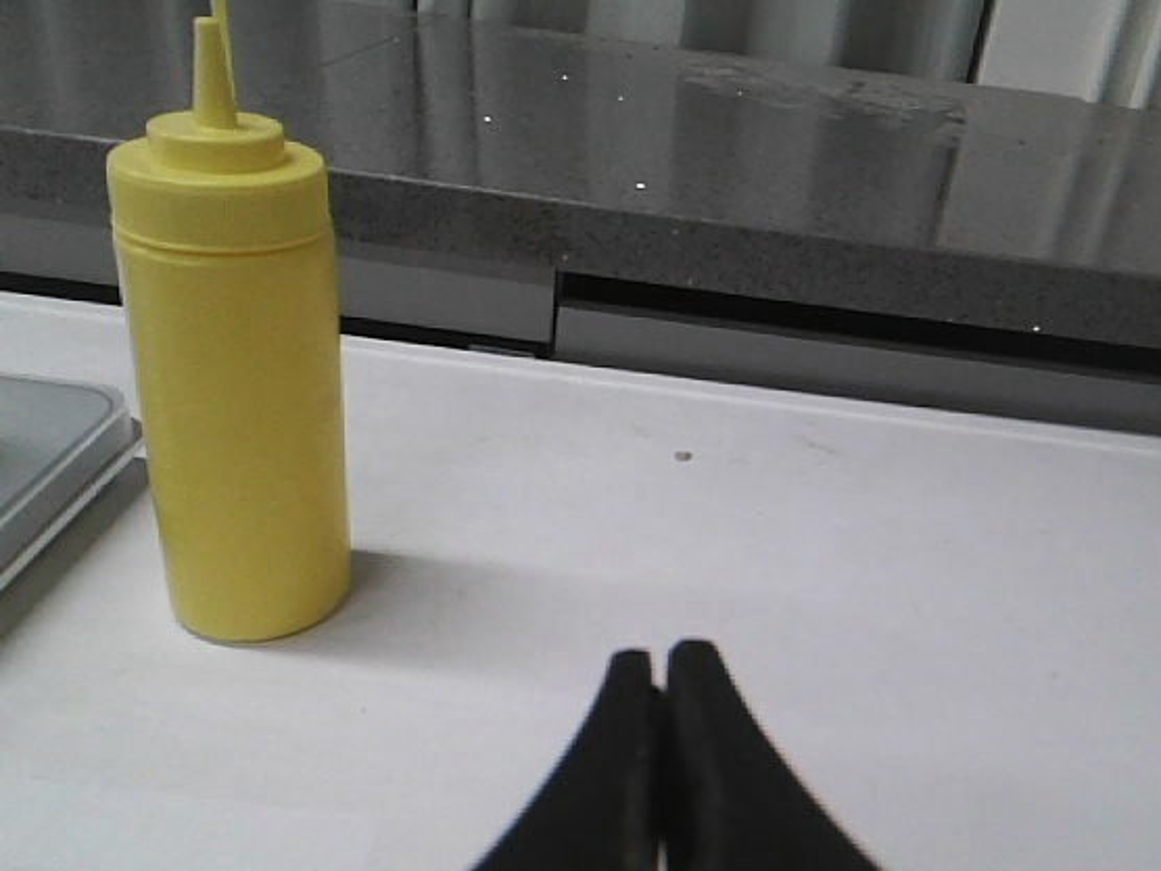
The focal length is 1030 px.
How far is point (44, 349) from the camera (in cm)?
54.0
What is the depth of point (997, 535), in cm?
47.5
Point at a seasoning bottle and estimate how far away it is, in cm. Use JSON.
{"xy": [220, 205], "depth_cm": 28.8}
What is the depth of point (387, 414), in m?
0.517
